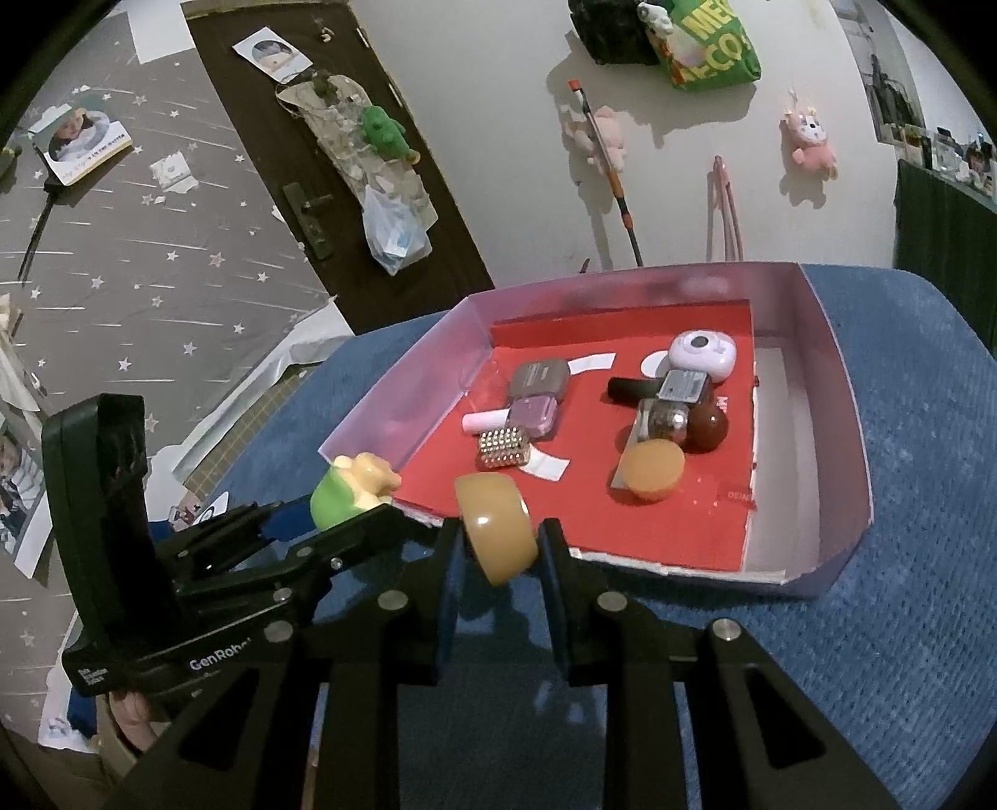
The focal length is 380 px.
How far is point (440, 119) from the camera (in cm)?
112.6
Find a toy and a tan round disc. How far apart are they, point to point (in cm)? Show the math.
Toy: pixel (353, 493), depth ≈ 16.1 cm
Tan round disc: pixel (497, 527), depth ≈ 11.2 cm
Offset in the image plane ≈ 6.5 cm
Depth offset = 16.1 − 11.2 = 4.9 cm
Straight-line distance = √(offset in the image plane² + depth offset²) = √(6.5² + 4.9²) = 8.1 cm
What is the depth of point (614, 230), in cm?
127.1
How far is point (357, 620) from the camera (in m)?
0.07
